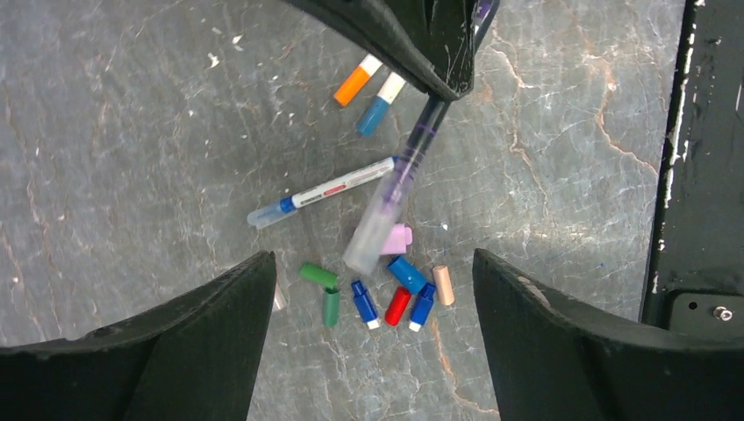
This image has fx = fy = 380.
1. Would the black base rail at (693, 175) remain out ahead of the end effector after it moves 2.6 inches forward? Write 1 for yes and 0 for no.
1
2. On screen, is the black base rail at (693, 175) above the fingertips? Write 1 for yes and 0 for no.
1
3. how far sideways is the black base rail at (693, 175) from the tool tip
242 millimetres to the right
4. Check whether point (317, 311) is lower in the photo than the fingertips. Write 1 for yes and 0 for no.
1
